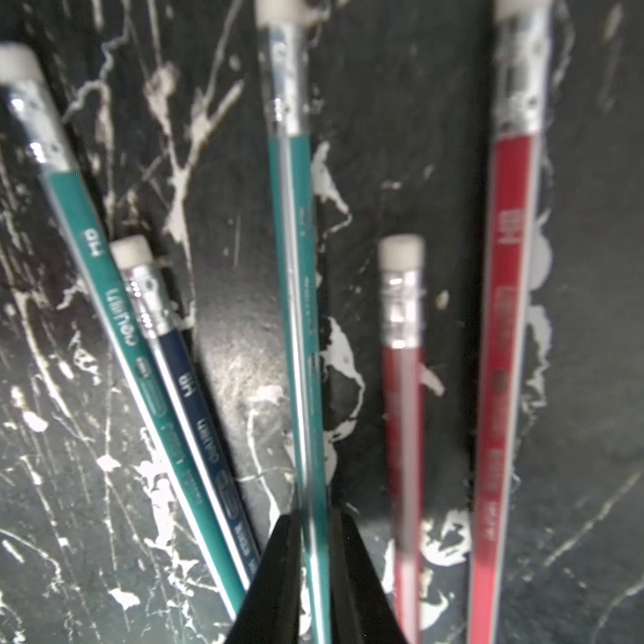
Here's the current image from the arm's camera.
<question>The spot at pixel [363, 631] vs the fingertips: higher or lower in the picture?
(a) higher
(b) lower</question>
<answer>b</answer>
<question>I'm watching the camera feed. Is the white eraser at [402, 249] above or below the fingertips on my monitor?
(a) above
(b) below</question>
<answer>a</answer>
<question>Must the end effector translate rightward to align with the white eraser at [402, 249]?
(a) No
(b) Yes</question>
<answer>b</answer>
